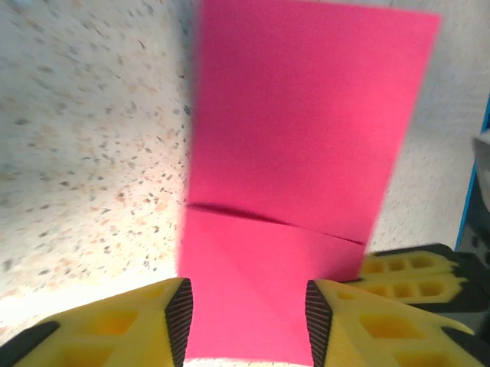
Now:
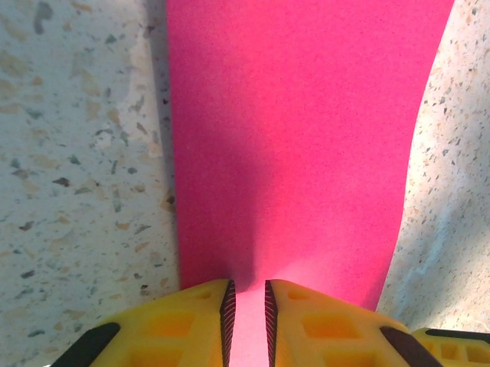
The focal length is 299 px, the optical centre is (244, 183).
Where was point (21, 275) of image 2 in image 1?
[40, 235]
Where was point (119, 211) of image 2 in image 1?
[93, 200]
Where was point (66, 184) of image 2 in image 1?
[66, 185]
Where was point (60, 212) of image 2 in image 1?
[62, 199]
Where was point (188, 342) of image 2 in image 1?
on the gripper
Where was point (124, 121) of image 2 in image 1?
[96, 153]
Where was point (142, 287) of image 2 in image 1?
[105, 247]
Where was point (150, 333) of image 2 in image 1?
on the gripper
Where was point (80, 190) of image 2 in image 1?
[73, 188]
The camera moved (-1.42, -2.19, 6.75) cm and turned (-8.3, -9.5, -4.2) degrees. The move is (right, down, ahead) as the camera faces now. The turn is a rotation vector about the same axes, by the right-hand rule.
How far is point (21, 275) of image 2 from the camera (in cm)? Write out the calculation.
Same point in image 1: (40, 235)
Lens distortion: small
With the camera's turn undone = (40, 235) rotated by (8.3, 9.5, 4.2) degrees = (106, 177)
Shift in y = 177 − 275 = -98 px
Pixels from centre = 177 − 183 = -6 px
Depth = (focal length × move down − pixels from centre × move ahead) ÷ shift = (299 × (-2.19) − (-6) × 6.75) ÷ (-98) = (-654.81 − (-40.5)) ÷ (-98) = -614.31 ÷ (-98) = 6.3 cm
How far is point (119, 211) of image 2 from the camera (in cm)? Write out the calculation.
Same point in image 1: (93, 200)
Lens distortion: small
With the camera's turn undone = (93, 200) rotated by (8.3, 9.5, 4.2) degrees = (151, 148)
Shift in y = 148 − 211 = -63 px
Pixels from centre = 148 − 183 = -35 px
Depth = (focal length × move down − pixels from centre × move ahead) ÷ shift = (299 × (-2.19) − (-35) × 6.75) ÷ (-63) = (-654.81 − (-236.25)) ÷ (-63) = -418.56 ÷ (-63) = 6.6 cm
